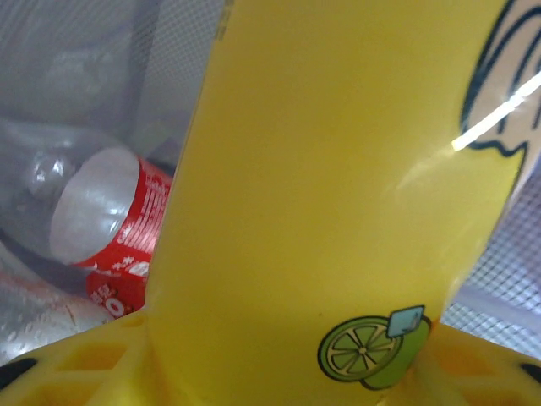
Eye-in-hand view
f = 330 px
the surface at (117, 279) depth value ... 0.17 m.
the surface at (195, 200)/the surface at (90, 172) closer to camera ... The surface at (195, 200).
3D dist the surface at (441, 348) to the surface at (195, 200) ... 0.06 m.
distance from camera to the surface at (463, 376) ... 0.06 m.
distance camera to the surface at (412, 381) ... 0.07 m.
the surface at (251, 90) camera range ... 0.05 m.
